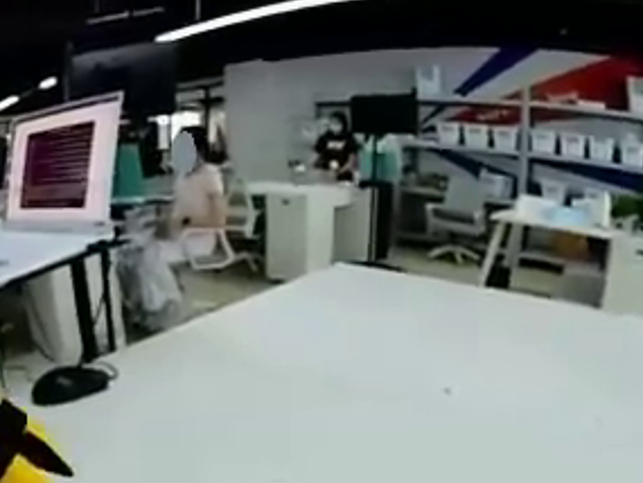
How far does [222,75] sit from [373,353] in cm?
654.0

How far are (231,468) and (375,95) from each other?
433.3 centimetres

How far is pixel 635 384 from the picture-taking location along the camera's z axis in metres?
0.635

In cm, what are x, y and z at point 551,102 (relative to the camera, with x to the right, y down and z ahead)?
(272.7, -170.6, 501.7)

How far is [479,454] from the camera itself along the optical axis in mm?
472

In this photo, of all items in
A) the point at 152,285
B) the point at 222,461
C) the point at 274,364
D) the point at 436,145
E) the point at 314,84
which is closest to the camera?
the point at 222,461

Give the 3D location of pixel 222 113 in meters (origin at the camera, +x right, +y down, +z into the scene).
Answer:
(-1.373, -1.860, 6.582)

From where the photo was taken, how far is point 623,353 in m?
0.766

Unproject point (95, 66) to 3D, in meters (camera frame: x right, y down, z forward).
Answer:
(-0.450, -0.380, 0.864)

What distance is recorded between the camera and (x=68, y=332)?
1.830 metres

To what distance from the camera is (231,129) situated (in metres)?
6.621

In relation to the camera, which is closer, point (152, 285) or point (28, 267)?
point (28, 267)

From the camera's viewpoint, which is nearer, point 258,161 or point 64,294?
point 64,294

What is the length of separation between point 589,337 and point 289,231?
3166 mm

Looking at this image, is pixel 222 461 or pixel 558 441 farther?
pixel 558 441

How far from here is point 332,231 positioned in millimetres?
4441

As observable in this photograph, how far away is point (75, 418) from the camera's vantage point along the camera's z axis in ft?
1.644

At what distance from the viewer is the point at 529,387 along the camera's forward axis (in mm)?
638

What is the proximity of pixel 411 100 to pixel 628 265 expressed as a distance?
2.459 meters

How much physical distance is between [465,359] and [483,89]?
5.505 meters

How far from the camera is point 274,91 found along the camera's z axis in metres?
6.544

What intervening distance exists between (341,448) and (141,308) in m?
2.309

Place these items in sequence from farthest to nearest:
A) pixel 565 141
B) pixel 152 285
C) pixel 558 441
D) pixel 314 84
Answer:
pixel 314 84 → pixel 565 141 → pixel 152 285 → pixel 558 441
